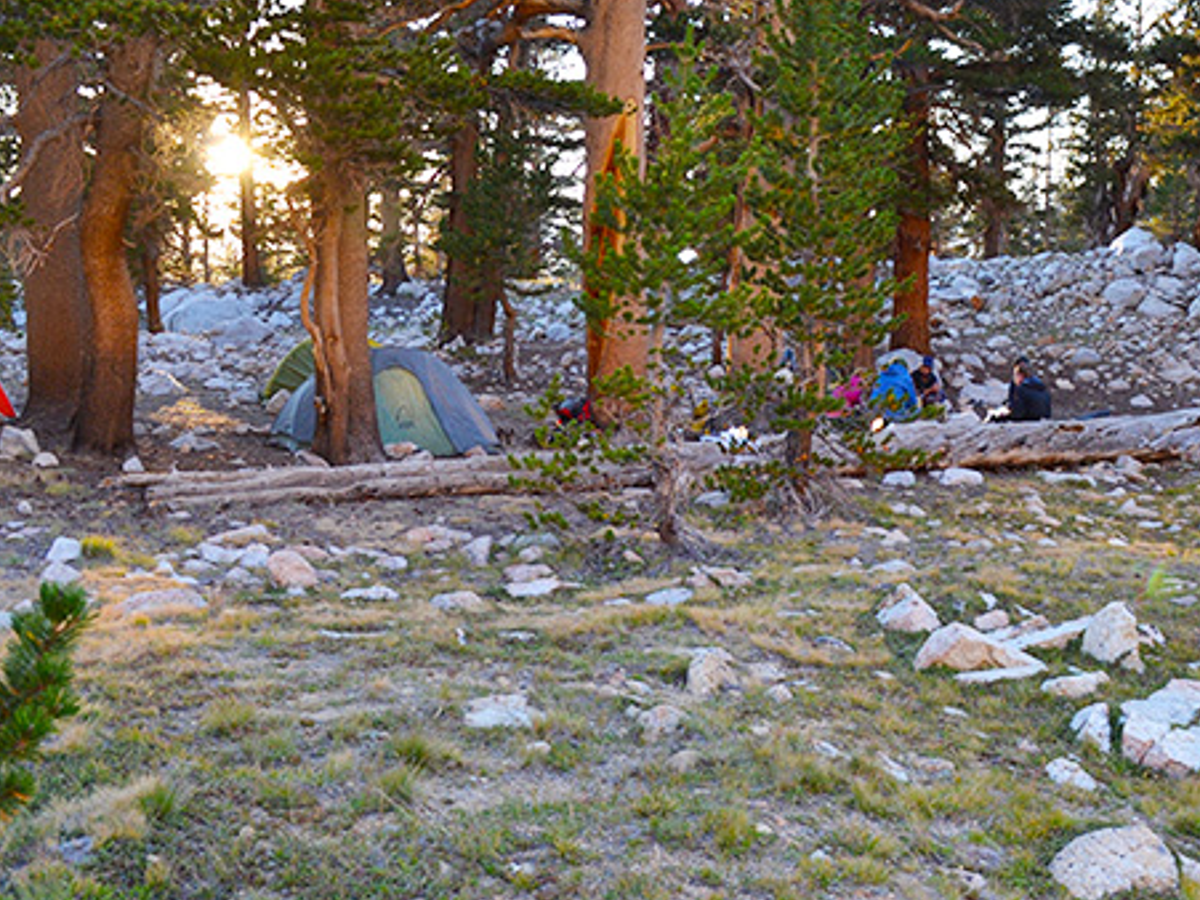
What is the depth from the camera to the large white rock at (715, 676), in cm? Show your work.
Edge pixels: (685, 674), (738, 674)
True span across the line of sight ~ 26.6 cm
Span in pixels = 738 - 685 = 53 px
Focal length ~ 1080 px
Depth = focal length * true span / span in pixels = 1080 * 26.6 / 53 = 542.0 cm
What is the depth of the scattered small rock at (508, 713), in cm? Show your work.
Edge pixels: (464, 717), (542, 716)
True span across the line of sight ~ 35.9 cm
Span in pixels = sqrt((542 - 464)**2 + (717 - 716)**2) = 78 px
Depth = focal length * true span / span in pixels = 1080 * 35.9 / 78 = 497.1 cm
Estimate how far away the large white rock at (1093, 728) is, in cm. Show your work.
Edge pixels: (1102, 702), (1102, 753)
True span across the line of sight ~ 23.3 cm
Span in pixels = 753 - 702 = 51 px
Depth = focal length * true span / span in pixels = 1080 * 23.3 / 51 = 493.4 cm
